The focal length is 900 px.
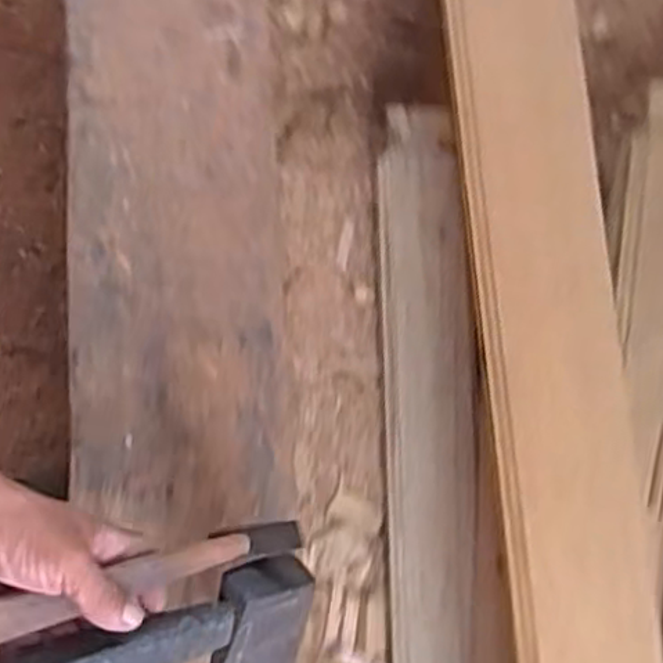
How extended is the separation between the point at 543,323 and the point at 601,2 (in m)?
0.42

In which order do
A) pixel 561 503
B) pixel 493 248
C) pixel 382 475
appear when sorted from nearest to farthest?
pixel 561 503 → pixel 493 248 → pixel 382 475

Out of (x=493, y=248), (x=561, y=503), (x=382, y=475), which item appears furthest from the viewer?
(x=382, y=475)

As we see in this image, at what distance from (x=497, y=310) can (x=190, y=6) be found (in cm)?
37.0

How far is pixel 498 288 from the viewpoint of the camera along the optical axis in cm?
76.9

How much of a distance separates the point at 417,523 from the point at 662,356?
0.912ft

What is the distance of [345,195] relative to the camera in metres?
0.90

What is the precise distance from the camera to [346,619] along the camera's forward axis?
81.5 centimetres

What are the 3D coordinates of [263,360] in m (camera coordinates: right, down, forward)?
(-0.056, 0.024, 0.735)

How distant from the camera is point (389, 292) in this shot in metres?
0.89

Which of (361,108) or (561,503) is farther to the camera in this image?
(361,108)

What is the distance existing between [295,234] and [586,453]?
1.154 ft

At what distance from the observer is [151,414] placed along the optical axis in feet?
2.32

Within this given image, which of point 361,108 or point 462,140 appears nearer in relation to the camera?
point 462,140

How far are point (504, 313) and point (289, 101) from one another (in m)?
0.33

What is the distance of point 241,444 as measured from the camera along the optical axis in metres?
0.70

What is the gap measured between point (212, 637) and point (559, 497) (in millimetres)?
300

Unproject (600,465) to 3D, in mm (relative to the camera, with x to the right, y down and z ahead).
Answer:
(206, 105, 707)

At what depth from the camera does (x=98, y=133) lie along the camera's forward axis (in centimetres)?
76.3

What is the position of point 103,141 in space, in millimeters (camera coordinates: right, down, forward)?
(-193, -159, 762)

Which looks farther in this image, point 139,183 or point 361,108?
point 361,108

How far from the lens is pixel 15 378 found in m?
1.31

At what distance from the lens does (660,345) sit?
2.870ft
